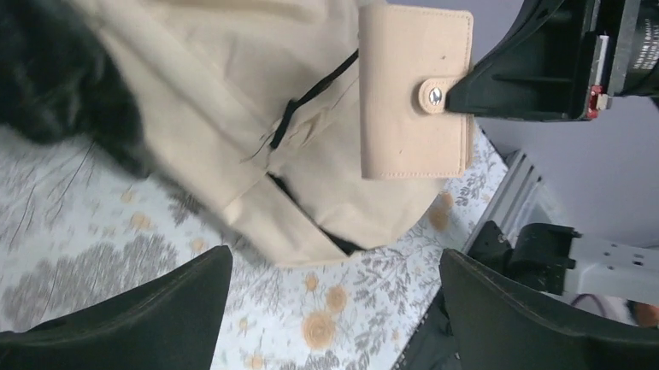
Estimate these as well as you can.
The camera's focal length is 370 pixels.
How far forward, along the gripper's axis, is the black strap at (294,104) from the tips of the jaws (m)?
~0.173 metres.

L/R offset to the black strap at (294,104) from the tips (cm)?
Left by 3.7 centimetres.

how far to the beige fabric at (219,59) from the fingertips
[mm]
~221 millimetres.

